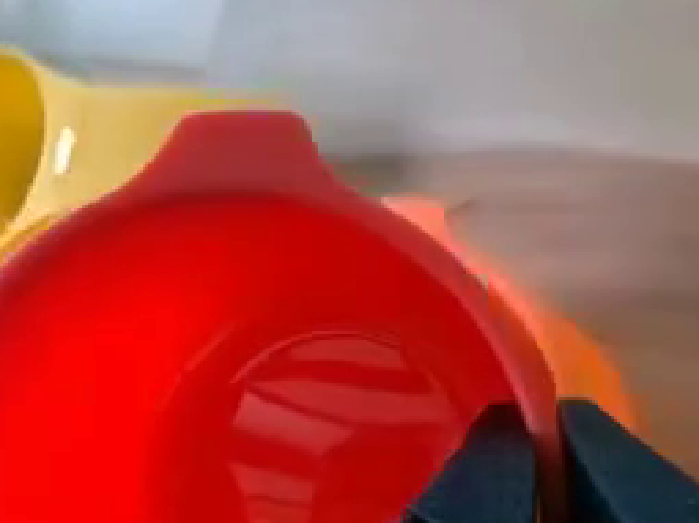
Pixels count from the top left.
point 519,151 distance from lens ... 221mm
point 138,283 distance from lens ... 133mm
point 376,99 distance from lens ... 251mm
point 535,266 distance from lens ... 212mm
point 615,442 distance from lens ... 89mm
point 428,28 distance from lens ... 246mm
